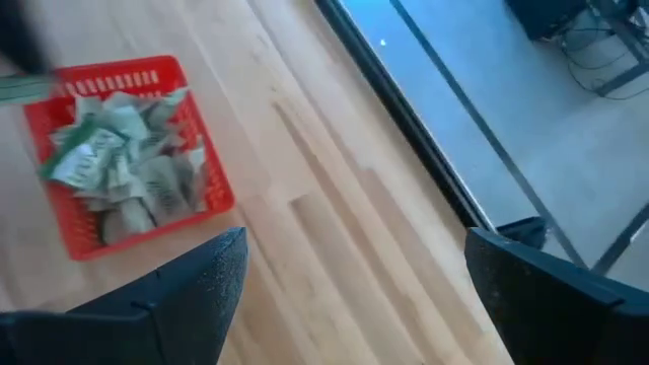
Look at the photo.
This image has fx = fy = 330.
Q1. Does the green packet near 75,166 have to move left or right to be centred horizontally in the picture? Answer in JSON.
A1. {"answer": "right"}

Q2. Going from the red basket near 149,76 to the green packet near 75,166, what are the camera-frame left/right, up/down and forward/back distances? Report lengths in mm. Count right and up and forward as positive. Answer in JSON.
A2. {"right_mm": -16, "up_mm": -84, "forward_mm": -65}

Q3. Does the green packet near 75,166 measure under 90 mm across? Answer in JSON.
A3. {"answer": true}

